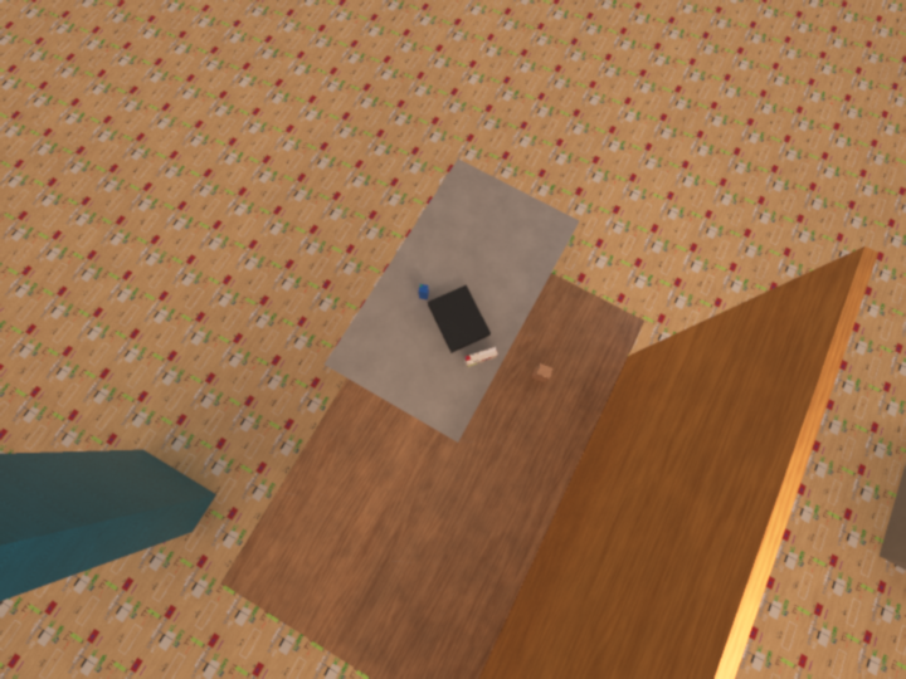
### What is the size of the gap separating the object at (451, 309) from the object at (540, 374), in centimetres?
About 14 cm.

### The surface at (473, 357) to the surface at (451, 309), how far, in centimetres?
About 14 cm.

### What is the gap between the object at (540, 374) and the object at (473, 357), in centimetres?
About 10 cm.

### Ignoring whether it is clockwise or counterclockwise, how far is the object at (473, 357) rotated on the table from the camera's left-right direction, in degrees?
About 19°.

